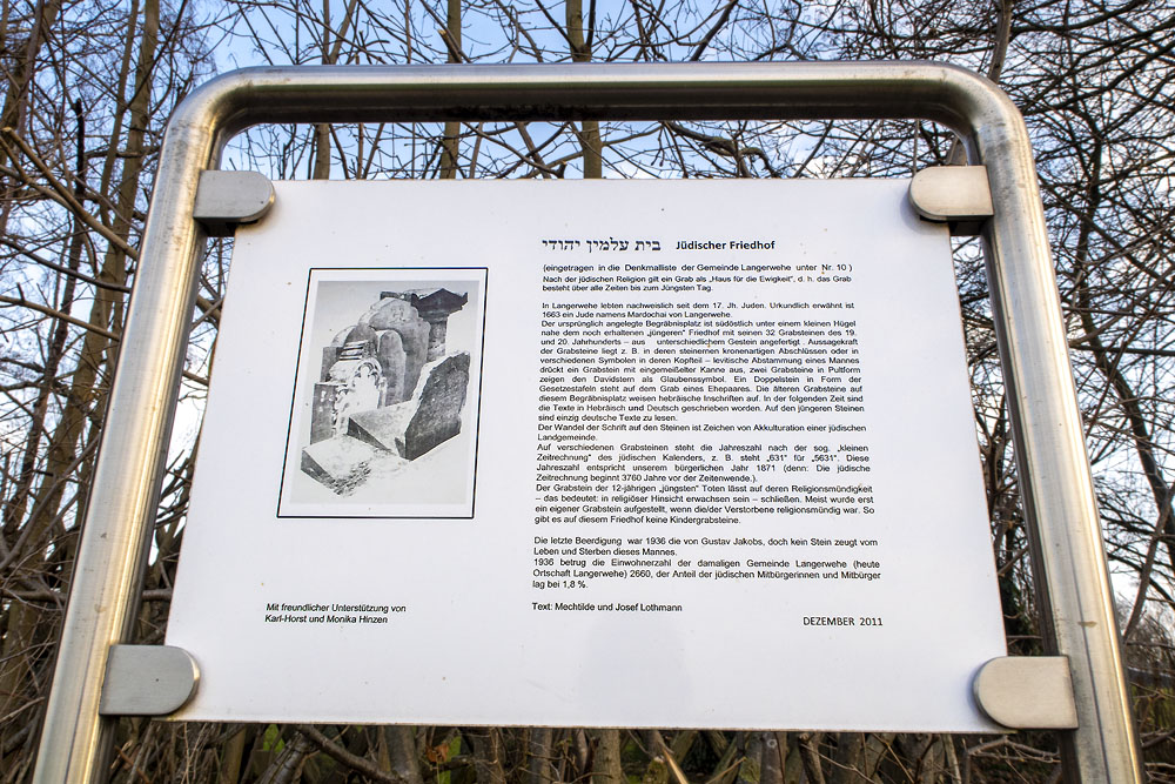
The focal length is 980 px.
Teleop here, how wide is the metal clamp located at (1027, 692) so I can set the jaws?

Somewhere near 4.9 cm.

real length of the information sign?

Roughly 56.6 cm at its longest.

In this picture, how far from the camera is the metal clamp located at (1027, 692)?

That's 65.4 cm.

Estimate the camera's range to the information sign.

The depth is 71.2 cm.

